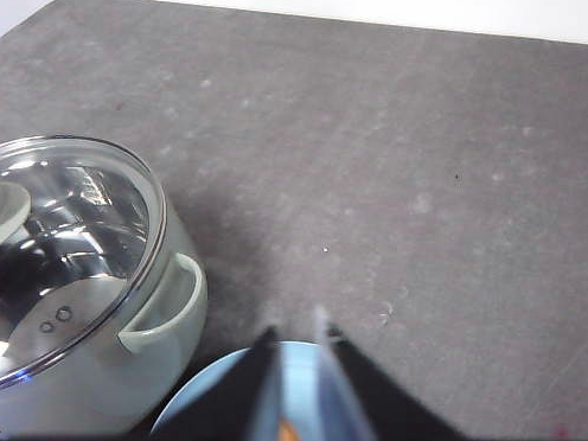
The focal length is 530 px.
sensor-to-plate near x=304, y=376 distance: 0.43 metres
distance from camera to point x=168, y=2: 0.93 metres
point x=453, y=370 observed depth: 0.42 metres
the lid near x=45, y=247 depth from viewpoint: 0.50 metres
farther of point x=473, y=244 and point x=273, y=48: Point x=273, y=48
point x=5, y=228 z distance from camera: 0.35 metres
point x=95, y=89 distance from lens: 0.77 metres
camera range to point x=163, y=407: 0.42 metres
